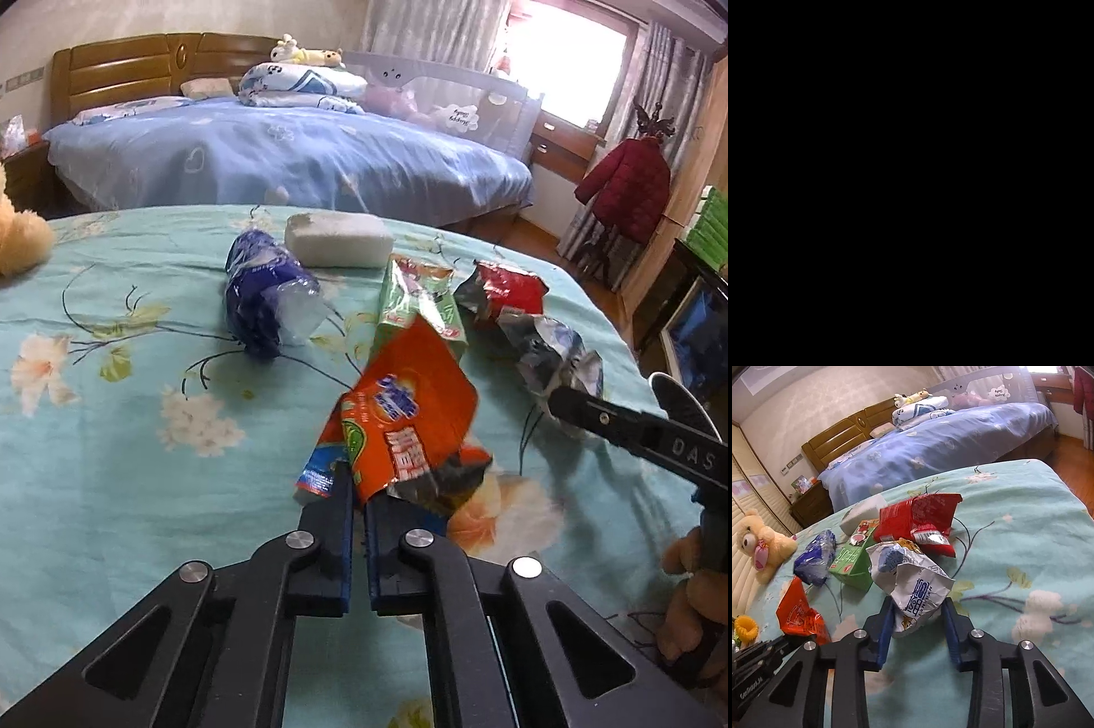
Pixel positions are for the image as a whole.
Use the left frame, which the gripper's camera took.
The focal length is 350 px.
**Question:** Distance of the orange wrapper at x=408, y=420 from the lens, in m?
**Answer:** 0.123m

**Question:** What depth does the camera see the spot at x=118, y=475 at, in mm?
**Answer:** 121mm

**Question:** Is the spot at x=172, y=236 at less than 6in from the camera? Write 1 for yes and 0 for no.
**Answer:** 0

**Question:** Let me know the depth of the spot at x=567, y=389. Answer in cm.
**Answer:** 16.6cm

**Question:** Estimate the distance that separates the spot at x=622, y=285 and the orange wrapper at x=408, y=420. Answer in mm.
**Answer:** 2485mm

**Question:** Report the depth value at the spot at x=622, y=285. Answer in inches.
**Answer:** 71.8in

